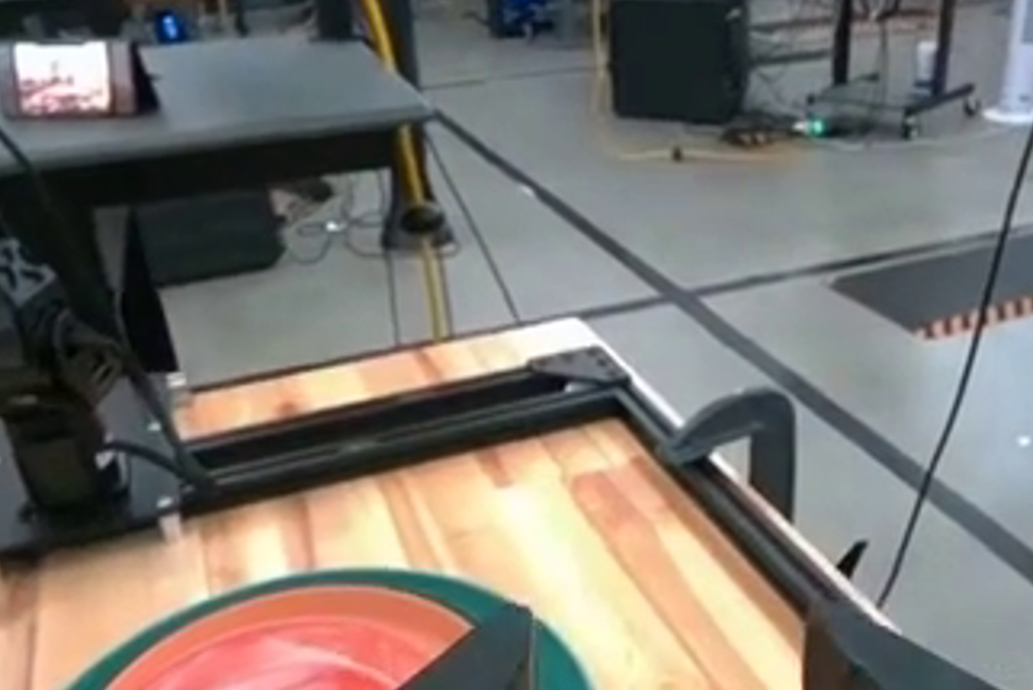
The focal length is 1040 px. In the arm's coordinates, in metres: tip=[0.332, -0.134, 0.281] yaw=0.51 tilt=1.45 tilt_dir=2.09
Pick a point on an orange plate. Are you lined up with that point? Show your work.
Orange plate: at (283, 665)
Spot straight below the gripper: below the picture
Offset right in the picture ≈ -0.167 m
Offset up in the picture ≈ 0.304 m
Picture right, in the arm's axes = (cos(yaw), sin(yaw)) = (cos(0.51), sin(0.51)) = (0.873, 0.488)
Picture up, in the arm's axes = (-sin(yaw), cos(yaw)) = (-0.488, 0.873)
Move = offset right × picture right + offset up × picture up = -0.167 × (0.873, 0.488) + 0.304 × (-0.488, 0.873) = (-0.294, 0.184) m
Goal = tip + move = (0.332, -0.134) + (-0.294, 0.184) = (0.038, 0.050) m
Distance to move = √((-0.294)² + 0.184²) = 0.347 m
Lined up (within 0.02 m)? 0.347 ≥ 0.02, so no
